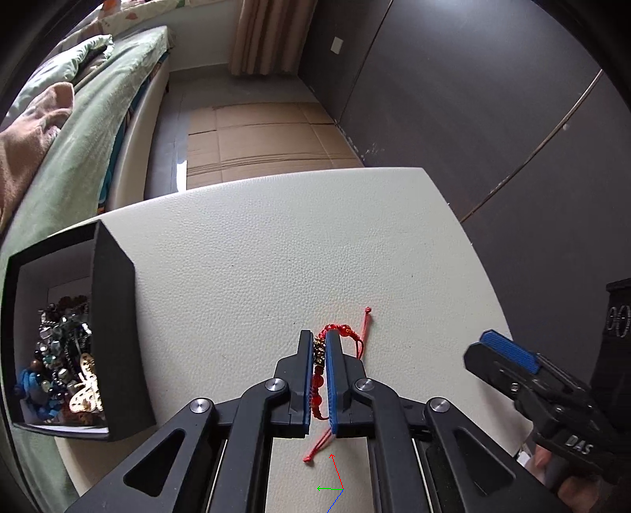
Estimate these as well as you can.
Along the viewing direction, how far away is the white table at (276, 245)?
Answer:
18.0 centimetres
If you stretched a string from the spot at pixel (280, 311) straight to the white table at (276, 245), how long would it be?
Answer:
5.1 centimetres
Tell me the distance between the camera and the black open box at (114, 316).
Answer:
9.9 centimetres
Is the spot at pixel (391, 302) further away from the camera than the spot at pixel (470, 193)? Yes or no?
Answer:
No
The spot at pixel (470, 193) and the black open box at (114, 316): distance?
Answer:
71.7 centimetres
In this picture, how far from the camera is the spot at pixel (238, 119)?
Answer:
89.4 centimetres
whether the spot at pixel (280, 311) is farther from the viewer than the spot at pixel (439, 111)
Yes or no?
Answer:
No
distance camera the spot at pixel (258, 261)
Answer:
17.2 centimetres
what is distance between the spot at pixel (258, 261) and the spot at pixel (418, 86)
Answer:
77.4 centimetres
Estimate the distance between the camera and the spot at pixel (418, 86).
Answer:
54.1 centimetres
